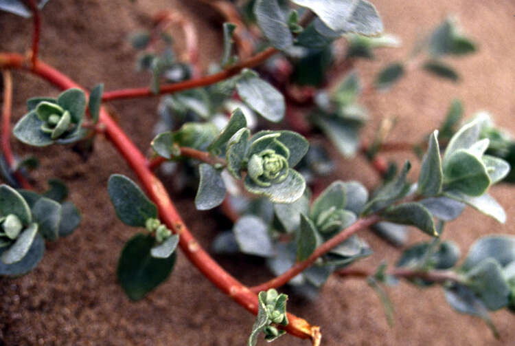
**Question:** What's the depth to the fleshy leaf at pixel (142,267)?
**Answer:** About 23.7 centimeters

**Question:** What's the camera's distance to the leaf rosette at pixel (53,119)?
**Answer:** About 22.0 centimeters

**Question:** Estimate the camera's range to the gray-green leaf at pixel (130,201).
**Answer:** About 22.0 centimeters

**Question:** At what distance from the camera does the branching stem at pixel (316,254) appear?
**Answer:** About 22.2 centimeters

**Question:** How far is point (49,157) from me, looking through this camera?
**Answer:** About 27.9 centimeters

